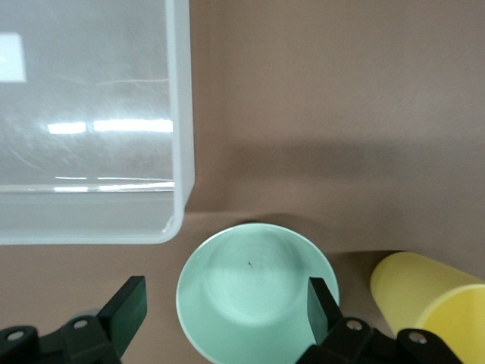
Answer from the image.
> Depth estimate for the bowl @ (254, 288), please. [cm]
26.1 centimetres.
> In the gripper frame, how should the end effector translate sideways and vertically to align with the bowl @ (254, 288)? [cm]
1.8 centimetres to the right / 3.8 centimetres down.
